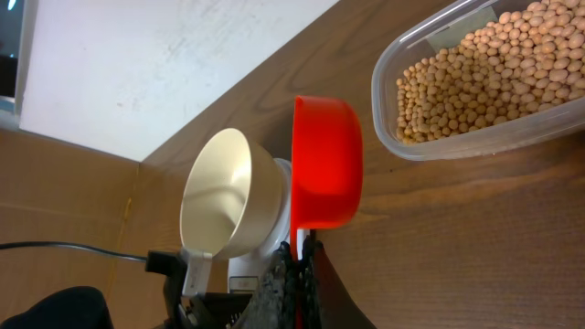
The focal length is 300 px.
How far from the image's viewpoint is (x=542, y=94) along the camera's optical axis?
18.3 centimetres

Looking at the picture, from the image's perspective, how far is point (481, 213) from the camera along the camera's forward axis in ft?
0.774

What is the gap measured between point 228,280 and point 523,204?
39.6cm

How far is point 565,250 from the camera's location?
0.194 metres

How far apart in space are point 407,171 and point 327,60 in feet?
0.735

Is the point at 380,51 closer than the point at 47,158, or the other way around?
the point at 380,51

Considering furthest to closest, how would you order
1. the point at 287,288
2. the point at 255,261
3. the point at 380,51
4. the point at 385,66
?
the point at 255,261
the point at 380,51
the point at 385,66
the point at 287,288

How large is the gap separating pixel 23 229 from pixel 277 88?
860 mm

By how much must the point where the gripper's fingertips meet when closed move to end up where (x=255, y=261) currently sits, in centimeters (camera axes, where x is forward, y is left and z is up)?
(29.8, 4.5, -9.6)

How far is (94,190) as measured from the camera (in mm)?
967

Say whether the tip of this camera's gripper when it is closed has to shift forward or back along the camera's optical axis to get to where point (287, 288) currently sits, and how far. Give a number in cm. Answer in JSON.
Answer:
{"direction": "back", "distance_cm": 2.2}

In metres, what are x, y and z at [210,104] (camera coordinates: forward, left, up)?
(0.730, 0.195, 0.144)

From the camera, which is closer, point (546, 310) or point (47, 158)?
point (546, 310)

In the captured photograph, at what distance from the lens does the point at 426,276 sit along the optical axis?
0.827 ft

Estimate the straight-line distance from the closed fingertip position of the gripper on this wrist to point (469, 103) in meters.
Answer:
0.192

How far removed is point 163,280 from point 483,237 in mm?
625

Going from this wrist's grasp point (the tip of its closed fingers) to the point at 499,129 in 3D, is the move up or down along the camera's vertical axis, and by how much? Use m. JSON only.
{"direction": "up", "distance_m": 0.056}

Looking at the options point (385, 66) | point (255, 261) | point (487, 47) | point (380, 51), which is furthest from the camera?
point (255, 261)

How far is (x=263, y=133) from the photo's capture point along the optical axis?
51.2 centimetres

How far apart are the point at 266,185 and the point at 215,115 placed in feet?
1.367

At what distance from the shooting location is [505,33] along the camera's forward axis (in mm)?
213

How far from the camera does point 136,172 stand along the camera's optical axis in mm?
1061

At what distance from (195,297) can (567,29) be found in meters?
0.358

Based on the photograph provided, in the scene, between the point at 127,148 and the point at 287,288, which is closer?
the point at 287,288

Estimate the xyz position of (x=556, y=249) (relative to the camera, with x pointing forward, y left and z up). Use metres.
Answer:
(0.197, -0.179, -0.058)

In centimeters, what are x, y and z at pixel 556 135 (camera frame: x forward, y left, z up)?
(20.4, -18.5, 1.9)

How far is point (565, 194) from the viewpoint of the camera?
0.662ft
